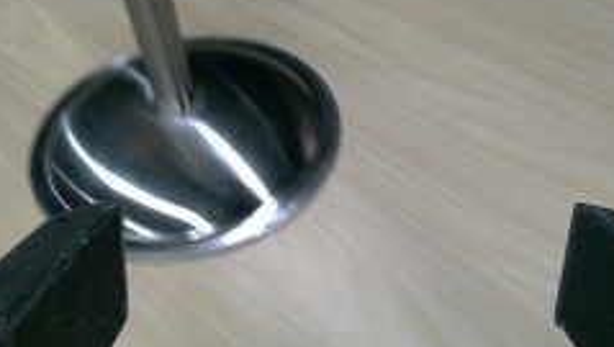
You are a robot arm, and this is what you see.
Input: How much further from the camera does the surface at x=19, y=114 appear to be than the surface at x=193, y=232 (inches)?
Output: 2.2 inches
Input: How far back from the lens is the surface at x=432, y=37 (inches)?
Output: 12.4 inches
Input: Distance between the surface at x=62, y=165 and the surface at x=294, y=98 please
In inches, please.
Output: 4.5 inches
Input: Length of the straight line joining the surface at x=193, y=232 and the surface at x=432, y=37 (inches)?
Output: 6.9 inches
